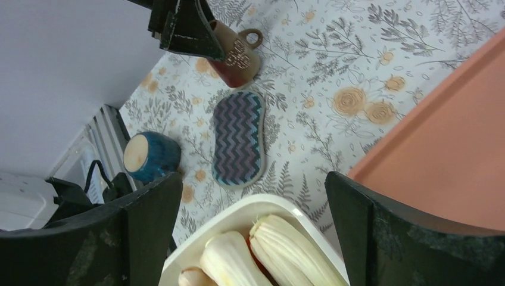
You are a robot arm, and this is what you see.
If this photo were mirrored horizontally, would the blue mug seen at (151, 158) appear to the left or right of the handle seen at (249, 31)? right
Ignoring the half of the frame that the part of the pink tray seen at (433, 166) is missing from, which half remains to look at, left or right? right
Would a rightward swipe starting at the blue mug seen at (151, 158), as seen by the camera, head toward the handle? yes
